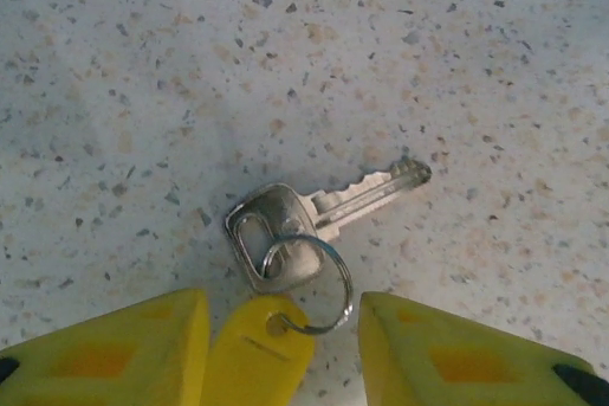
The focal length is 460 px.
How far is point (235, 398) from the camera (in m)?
0.105
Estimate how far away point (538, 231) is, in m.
0.118
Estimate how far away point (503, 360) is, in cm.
6.5
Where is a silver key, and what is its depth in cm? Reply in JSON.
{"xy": [274, 211], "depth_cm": 11.2}
